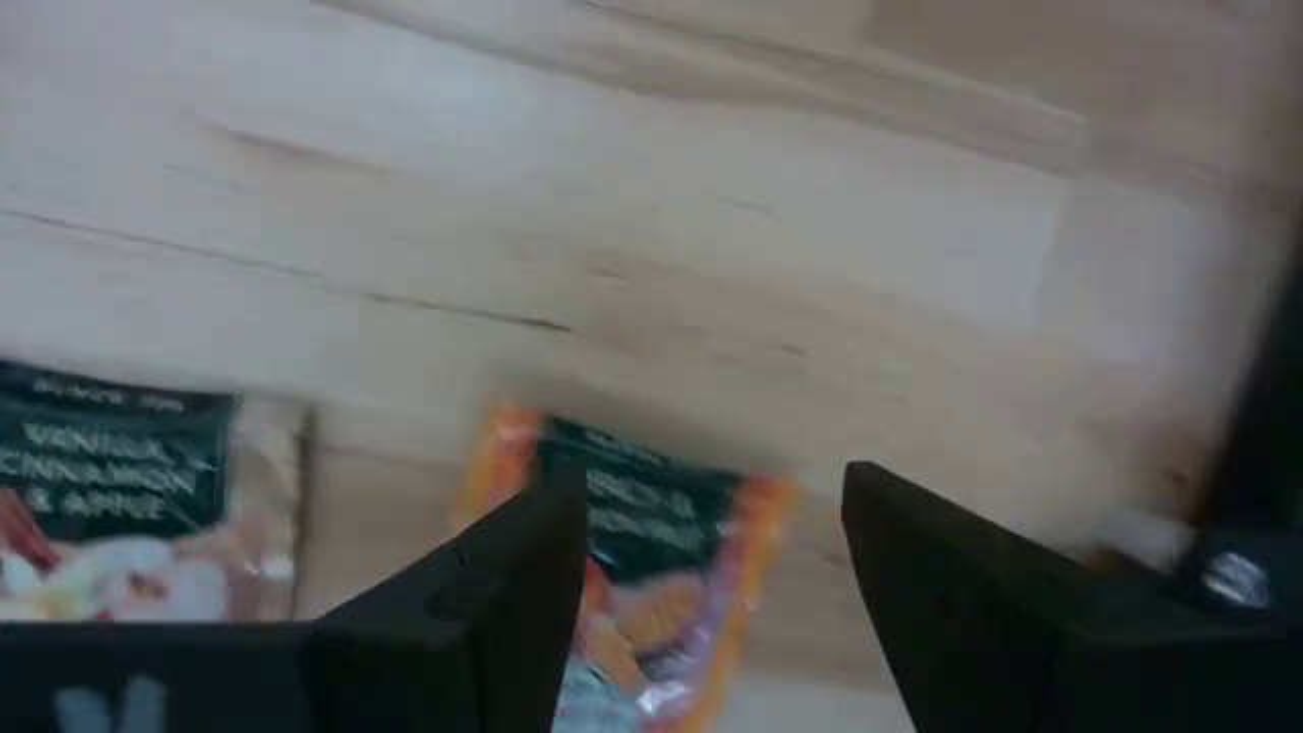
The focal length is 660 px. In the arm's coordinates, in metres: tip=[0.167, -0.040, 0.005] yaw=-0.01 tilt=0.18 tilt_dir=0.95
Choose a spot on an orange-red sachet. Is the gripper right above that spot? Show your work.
Orange-red sachet: pixel (652, 550)
Spot straight below the gripper: (693, 433)
Error right in the picture ~ -0.009 m
Error up in the picture ~ -0.024 m
Picture right, in the arm's axes = (cos(yaw), sin(yaw)) = (cos(-0.01), sin(-0.01)) = (1.000, -0.010)
Picture up, in the arm's axes = (-sin(yaw), cos(yaw)) = (0.010, 1.000)
Move = error right * picture right + error up * picture up = -0.009 * (1.000, -0.010) + (-0.024) * (0.010, 1.000) = (-0.009, -0.024) m
Target = tip + move = (0.167, -0.040) + (-0.009, -0.024) = (0.158, -0.064) m
Length of the move = sqrt((-0.009)**2 + (-0.024)**2) = 0.026 m
Lined up (within 0.02 m)? 0.026 >= 0.02, so no
